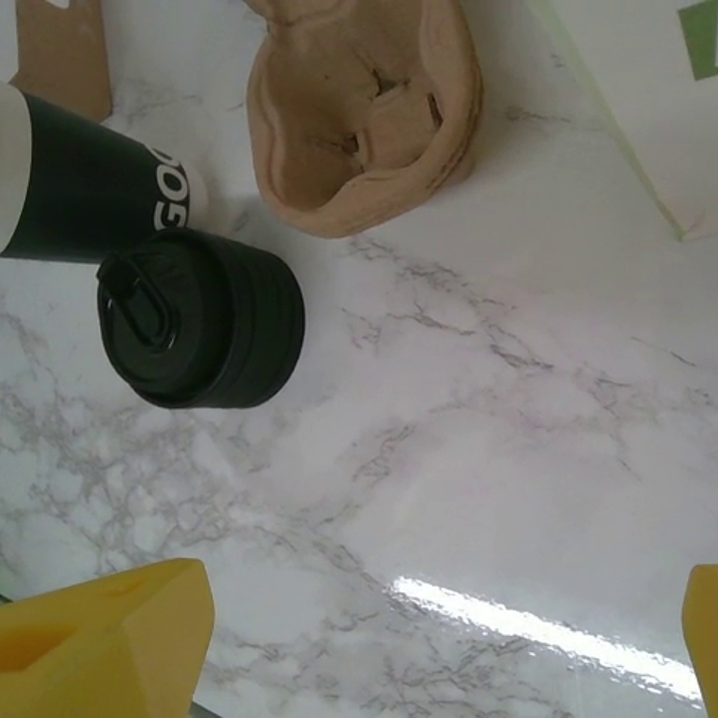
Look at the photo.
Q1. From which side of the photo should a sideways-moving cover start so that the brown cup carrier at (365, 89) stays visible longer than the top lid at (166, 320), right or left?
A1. left

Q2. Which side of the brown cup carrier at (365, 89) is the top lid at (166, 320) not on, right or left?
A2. right

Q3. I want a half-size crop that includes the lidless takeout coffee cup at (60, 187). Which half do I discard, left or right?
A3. right

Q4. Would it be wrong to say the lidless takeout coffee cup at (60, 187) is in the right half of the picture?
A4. yes

